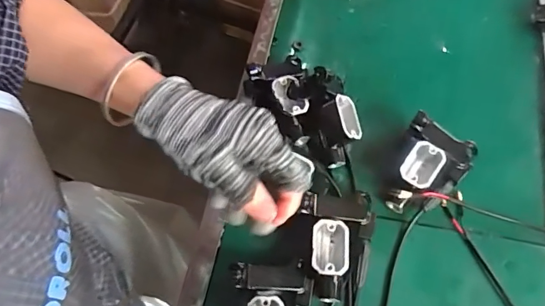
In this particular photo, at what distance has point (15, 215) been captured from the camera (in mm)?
223

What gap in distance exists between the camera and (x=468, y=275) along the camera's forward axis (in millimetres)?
335

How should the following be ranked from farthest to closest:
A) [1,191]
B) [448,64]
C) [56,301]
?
1. [448,64]
2. [56,301]
3. [1,191]

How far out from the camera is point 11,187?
22.4 centimetres

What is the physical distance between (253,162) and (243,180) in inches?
0.55

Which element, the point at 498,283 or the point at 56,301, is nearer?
the point at 56,301

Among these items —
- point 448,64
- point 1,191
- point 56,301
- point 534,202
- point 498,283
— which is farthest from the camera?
point 448,64

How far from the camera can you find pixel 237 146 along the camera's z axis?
261 millimetres

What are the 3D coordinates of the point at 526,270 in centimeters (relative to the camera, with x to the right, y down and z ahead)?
(19.7, 9.1, 33.0)

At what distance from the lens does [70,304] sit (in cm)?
30.2

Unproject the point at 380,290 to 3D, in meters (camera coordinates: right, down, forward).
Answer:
(0.085, 0.109, 0.335)

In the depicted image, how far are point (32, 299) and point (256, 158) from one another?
5.76 inches

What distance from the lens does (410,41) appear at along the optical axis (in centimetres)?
43.5

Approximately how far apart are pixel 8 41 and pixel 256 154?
19.2 centimetres

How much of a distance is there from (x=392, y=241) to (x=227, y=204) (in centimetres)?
14.5

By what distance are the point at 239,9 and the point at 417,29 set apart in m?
0.91

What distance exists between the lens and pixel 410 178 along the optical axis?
0.34m

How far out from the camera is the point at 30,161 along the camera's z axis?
243mm

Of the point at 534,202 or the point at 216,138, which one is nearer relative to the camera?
the point at 216,138

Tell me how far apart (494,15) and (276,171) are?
0.34 m

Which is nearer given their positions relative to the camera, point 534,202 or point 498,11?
point 534,202

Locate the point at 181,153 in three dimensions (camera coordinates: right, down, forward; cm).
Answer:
(-5.5, 0.1, 25.8)

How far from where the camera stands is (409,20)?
1.474 ft
